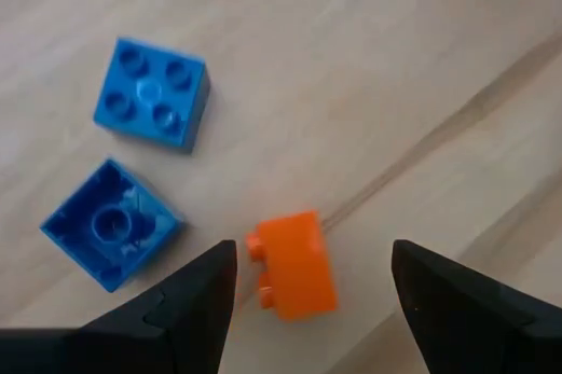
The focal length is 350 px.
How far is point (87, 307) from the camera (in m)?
0.140
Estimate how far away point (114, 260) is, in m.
0.126
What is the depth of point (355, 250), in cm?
15.2
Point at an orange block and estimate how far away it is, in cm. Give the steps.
Position in the image: (293, 279)
Opposite edges: (280, 218), (303, 318)
Span in pixels = sqrt((303 - 280)^2 + (318 - 218)^2) = 103 px
Physical span: about 3.6 cm
Depth = focal length * physical span / span in pixels = 350 * 3.6 / 103 = 12.2 cm
